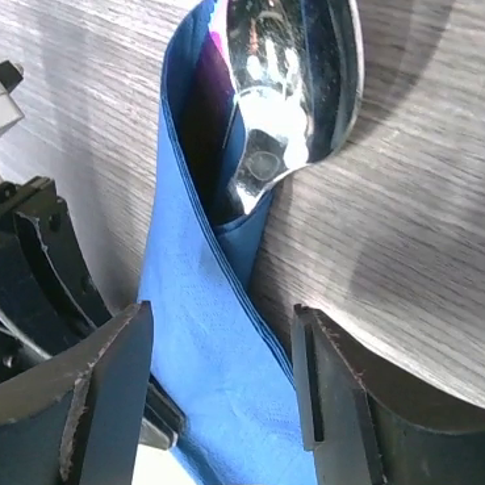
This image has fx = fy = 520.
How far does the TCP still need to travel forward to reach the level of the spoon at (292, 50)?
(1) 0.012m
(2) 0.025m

2

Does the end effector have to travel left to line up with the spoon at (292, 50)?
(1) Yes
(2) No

2

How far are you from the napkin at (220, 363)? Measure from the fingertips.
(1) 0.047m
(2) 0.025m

1

